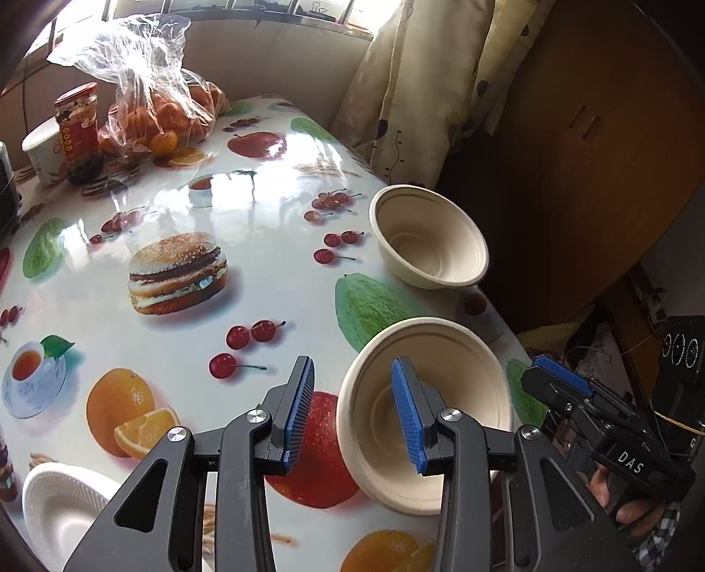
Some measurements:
[request] I'd like to know which is nearer the camera: the spot at pixel (469, 219) or the spot at pixel (324, 313).
[reply] spot at pixel (324, 313)
[request] What's the z-distance of the spot at pixel (267, 168) from the camera? (Unit: centimetres) Leave out the unit.
[reply] 31.3
[request] The spot at pixel (421, 236): how much farther than the spot at pixel (213, 433)? (Unit: centimetres) Leave out the unit.
[reply] 23.0
[request] Distance between the spot at pixel (213, 433) and the spot at pixel (220, 434) please
(Unit: centimetres) Leave out the unit.
[reply] 0.3
[request] If you stretched a string from the spot at pixel (324, 313) straight to the spot at pixel (421, 236), how long would it be? (Unit: centimetres) Leave out the unit.
[reply] 15.3
[request] Less than 20 cm from the camera: is that where the spot at pixel (220, 434) is? Return a boolean.
[reply] True
[request] Estimate how far from the lens the spot at pixel (306, 180) is. (Unit: centimetres) Leave out the unit.
[reply] 31.9
